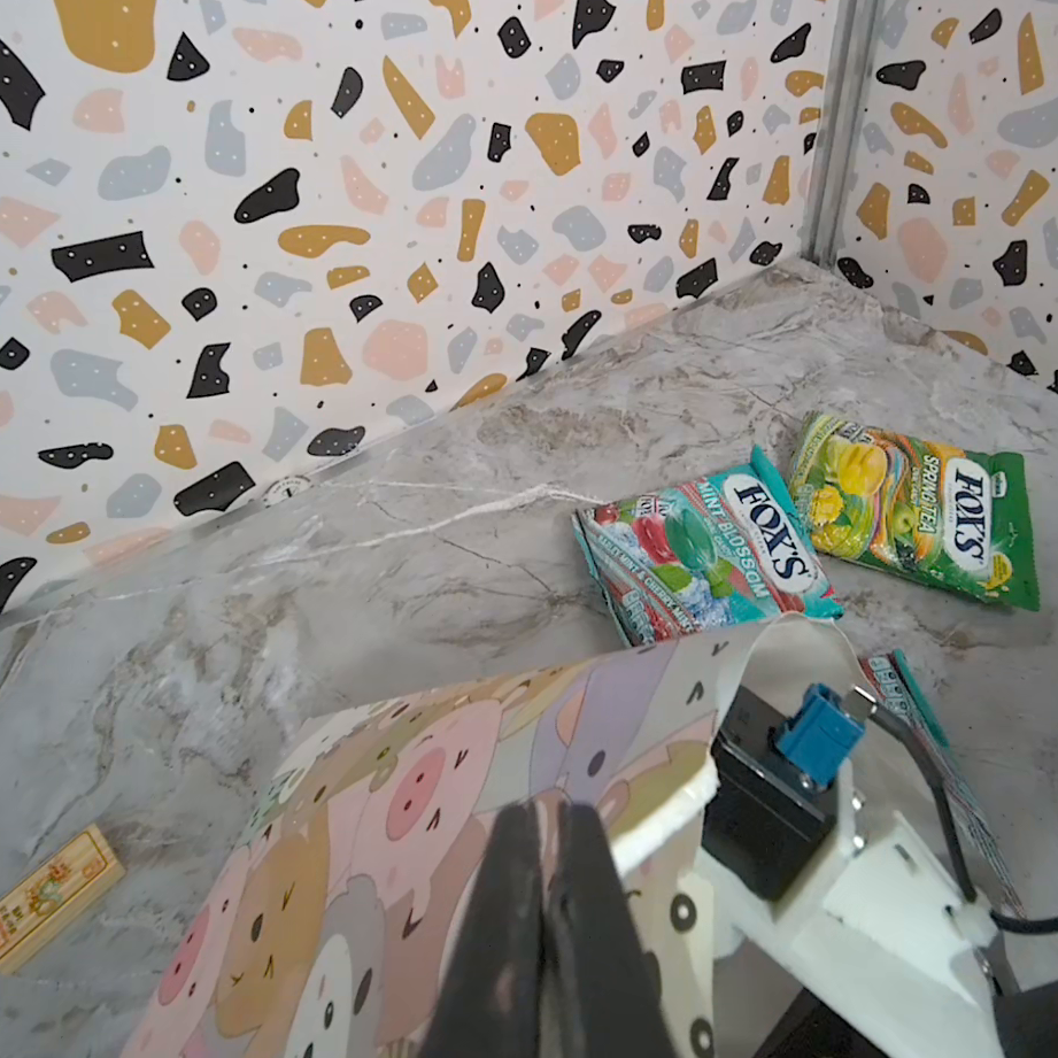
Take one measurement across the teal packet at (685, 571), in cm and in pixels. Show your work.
Real size: about 14.3 cm
Endpoints: (605, 601), (803, 529)
Size in pixels = sqrt((803 - 605)^2 + (601 - 529)^2) = 211 px
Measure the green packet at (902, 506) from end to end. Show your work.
Real size: about 16.3 cm
Endpoints: (790, 482), (1033, 534)
Size in pixels = sqrt((1033 - 790)^2 + (534 - 482)^2) = 249 px
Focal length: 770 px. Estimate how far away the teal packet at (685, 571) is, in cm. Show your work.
Distance = focal length * real size / size in pixels = 770 * 14.3 / 211 = 52.2 cm
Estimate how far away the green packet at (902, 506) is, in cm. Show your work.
Distance = focal length * real size / size in pixels = 770 * 16.3 / 249 = 50.4 cm
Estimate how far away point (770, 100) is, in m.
0.74
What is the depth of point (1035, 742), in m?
0.43
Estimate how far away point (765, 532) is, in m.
0.51
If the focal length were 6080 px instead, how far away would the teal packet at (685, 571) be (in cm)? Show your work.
Distance = focal length * real size / size in pixels = 6080 * 14.3 / 211 = 412.1 cm
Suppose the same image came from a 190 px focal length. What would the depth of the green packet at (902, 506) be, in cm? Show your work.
Distance = focal length * real size / size in pixels = 190 * 16.3 / 249 = 12.4 cm
